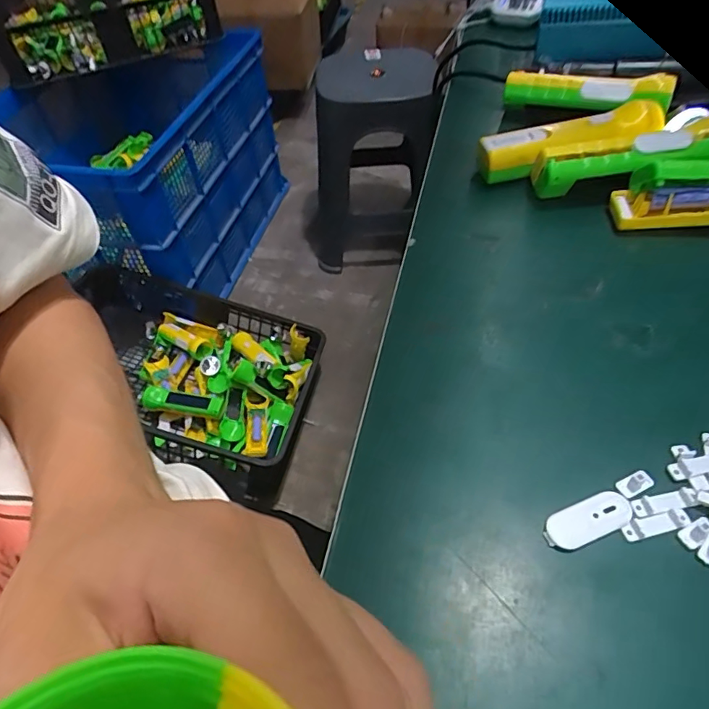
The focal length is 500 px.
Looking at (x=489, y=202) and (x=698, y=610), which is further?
(x=489, y=202)

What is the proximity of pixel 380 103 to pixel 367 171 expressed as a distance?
647 millimetres

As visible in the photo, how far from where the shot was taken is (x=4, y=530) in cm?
20.0

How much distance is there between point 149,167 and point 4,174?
0.977 metres

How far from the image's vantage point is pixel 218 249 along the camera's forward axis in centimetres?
144.6

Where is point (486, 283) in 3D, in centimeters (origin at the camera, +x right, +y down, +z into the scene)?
(10.6, -5.7, 40.7)

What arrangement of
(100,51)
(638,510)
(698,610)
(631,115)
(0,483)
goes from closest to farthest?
(0,483) < (698,610) < (638,510) < (631,115) < (100,51)

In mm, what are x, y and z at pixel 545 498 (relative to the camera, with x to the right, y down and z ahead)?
(106, 80, 281)

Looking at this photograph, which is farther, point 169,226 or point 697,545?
point 169,226

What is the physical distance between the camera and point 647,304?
37.8 cm

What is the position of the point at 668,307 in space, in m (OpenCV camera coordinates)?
(0.234, -0.035, 0.376)

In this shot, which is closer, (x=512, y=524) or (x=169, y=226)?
(x=512, y=524)

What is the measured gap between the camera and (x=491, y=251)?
0.440m

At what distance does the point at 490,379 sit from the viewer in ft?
1.129

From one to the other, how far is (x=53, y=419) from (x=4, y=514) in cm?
4.1

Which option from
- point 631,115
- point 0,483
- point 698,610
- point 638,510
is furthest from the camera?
point 631,115

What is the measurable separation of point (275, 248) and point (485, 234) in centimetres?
125.7

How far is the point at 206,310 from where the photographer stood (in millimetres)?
1246

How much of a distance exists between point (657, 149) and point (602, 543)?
0.368 metres

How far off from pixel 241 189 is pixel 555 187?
1.194 metres

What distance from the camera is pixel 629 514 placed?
0.897 ft

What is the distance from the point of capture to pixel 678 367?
34.1 centimetres

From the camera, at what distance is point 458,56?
2.481 feet
